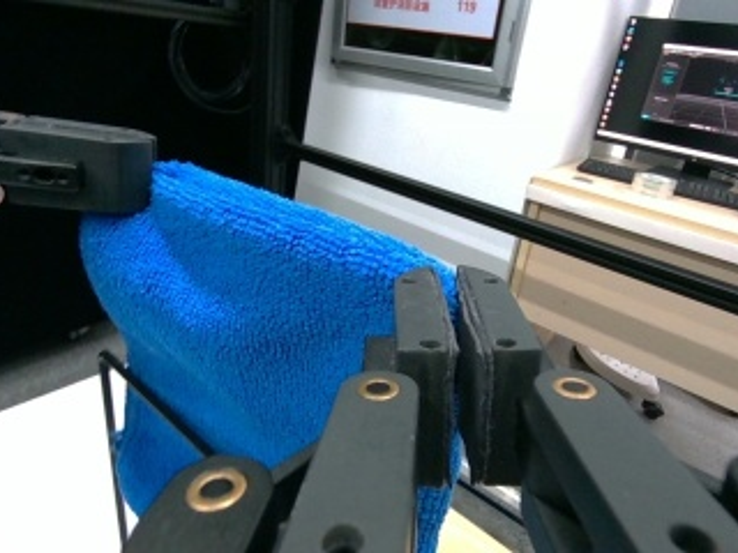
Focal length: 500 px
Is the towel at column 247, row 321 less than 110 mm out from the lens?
No.
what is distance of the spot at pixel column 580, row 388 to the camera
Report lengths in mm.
Around 68 mm.
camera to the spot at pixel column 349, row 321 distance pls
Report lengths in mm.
Around 114 mm.
